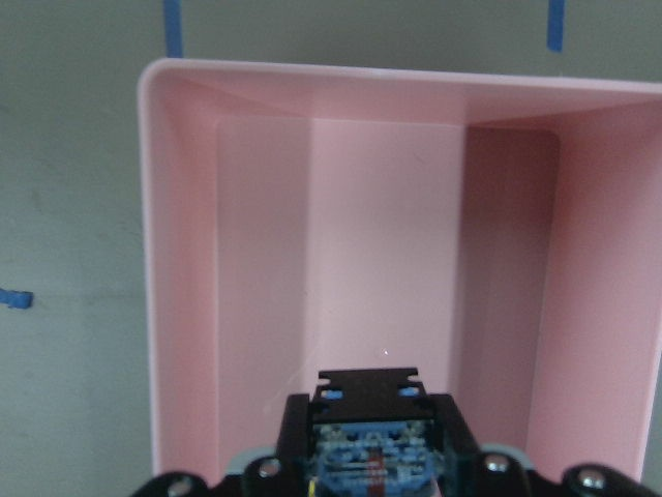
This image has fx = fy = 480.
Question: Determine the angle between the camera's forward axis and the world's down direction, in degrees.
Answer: 8

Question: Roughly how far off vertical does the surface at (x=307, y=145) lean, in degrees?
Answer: 90

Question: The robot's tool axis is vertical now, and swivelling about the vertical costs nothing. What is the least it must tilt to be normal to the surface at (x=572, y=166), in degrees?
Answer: 82

